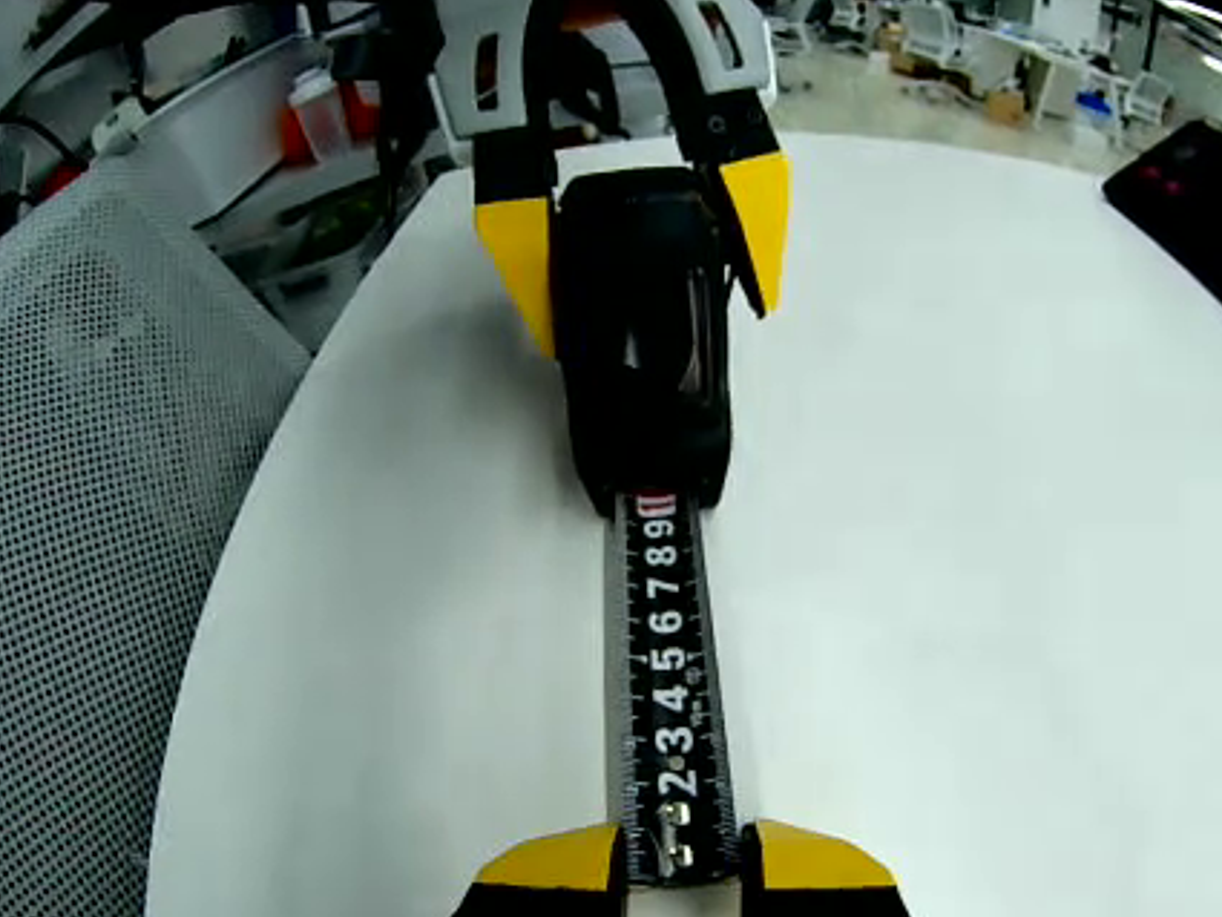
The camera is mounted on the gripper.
5 centimeters of clearance, enough for the tape measure? Reply YES or NO. -> YES
Find the depth of the tape measure. A rough figure will do. Answer in a sentence. -> Along the camera's viewing axis, the tape measure is 12 centimeters out.
